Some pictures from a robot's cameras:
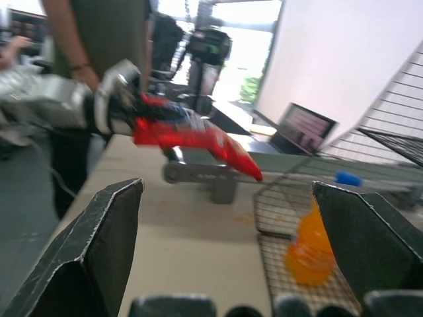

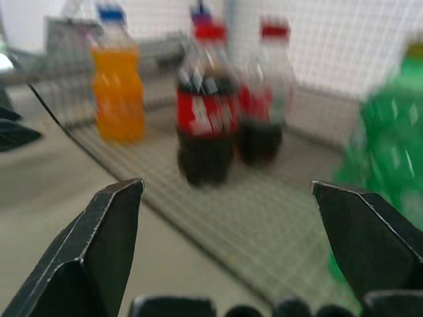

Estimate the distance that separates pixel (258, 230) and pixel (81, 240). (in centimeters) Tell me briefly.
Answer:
Best guess: 20.0 cm.
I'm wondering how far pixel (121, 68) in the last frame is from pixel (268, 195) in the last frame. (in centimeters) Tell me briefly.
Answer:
Just about 23.0 cm.
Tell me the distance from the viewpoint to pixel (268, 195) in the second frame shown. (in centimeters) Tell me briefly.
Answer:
Roughly 28.6 cm.
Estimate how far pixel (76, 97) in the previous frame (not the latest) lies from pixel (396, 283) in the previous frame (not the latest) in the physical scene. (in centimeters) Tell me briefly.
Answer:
roughly 38.1 cm
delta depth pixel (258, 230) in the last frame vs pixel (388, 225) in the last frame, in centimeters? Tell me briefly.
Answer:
Depth difference is 17.4 cm.
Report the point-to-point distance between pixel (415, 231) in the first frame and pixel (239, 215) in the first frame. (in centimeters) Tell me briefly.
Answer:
They're about 39.0 cm apart.
